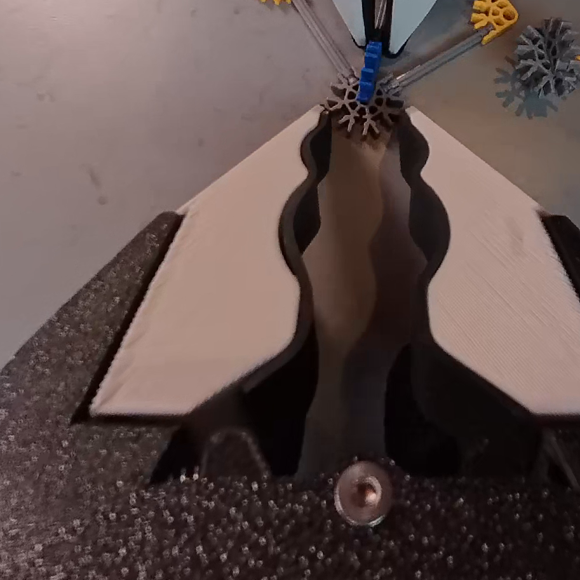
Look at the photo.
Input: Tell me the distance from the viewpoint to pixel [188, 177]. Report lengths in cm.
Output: 15.3 cm
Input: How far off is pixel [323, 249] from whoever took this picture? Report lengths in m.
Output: 0.147 m
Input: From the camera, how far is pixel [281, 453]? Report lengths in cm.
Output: 14.6 cm
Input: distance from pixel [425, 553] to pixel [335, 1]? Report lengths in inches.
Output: 5.2 in
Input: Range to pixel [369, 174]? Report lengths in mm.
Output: 145 mm
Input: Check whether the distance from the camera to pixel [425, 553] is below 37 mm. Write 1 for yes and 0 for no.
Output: 0
